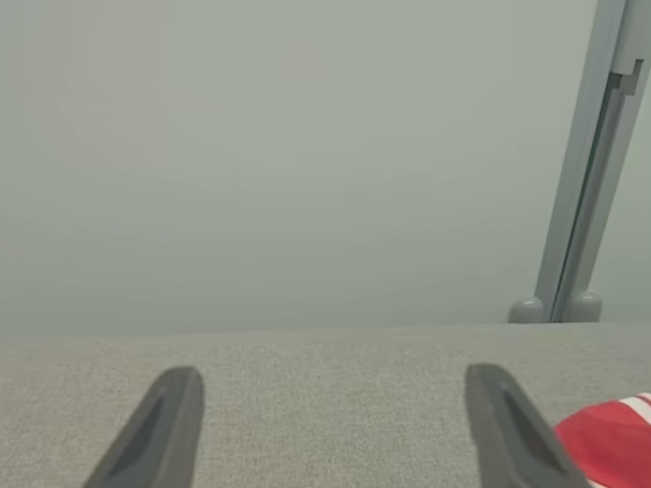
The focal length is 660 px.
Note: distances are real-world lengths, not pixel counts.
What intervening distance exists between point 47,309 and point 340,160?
33.9cm

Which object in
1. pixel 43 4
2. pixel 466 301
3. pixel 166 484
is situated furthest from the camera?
pixel 466 301

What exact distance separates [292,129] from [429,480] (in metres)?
0.425

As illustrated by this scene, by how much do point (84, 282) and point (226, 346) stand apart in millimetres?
323

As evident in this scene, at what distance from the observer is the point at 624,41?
2.192ft

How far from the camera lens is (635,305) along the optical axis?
0.782 meters

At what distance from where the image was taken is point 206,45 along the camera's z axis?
2.018 feet

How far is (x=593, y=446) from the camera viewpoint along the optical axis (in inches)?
11.53

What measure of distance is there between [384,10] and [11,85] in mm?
337

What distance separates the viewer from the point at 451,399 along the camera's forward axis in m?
0.360

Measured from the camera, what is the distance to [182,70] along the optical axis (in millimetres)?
620

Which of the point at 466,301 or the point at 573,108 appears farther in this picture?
the point at 466,301

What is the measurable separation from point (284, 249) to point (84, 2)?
11.20 inches

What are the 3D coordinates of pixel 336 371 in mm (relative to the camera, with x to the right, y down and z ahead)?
(7, 76, 388)

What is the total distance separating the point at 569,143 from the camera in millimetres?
693

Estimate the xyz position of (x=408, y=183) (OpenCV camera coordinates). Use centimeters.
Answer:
(8.6, -6.0, 68.5)

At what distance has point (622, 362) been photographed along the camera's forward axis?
40.9 cm

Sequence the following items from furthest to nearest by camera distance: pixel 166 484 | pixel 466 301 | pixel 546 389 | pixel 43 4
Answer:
pixel 466 301
pixel 43 4
pixel 546 389
pixel 166 484

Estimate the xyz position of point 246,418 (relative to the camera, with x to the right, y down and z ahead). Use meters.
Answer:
(-0.041, 0.093, 0.341)

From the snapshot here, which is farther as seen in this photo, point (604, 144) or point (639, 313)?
point (639, 313)

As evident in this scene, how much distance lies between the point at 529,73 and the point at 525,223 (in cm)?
15.7

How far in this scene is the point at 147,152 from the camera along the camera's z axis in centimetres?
64.2

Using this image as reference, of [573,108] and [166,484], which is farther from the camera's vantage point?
[573,108]
